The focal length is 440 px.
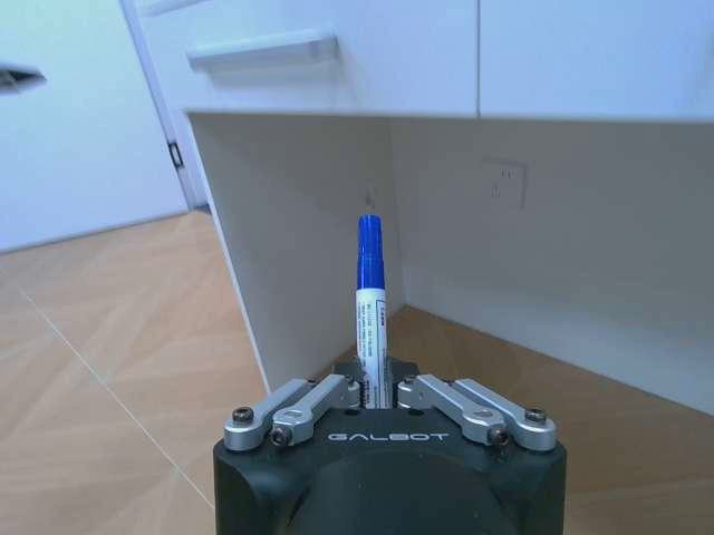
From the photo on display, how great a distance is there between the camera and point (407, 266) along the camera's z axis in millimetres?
1156

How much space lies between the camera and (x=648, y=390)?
0.848 meters
